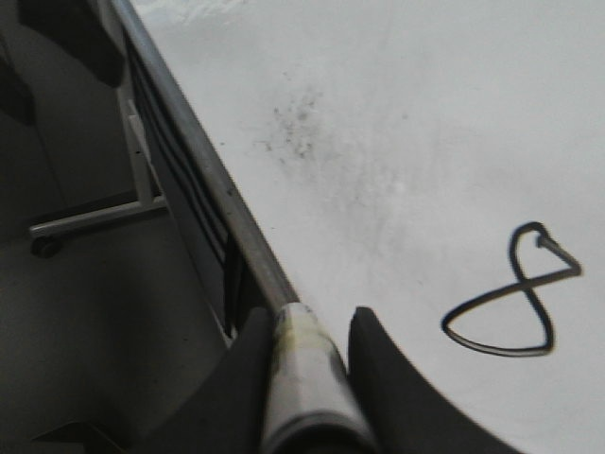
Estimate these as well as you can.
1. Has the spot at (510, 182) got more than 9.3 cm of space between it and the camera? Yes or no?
Yes.
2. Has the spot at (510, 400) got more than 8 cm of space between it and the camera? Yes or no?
Yes.
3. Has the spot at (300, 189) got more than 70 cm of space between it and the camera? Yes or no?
No.
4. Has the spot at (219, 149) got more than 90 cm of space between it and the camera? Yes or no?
No.
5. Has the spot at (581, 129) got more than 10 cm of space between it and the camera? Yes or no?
Yes.
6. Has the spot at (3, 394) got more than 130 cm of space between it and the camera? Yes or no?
No.
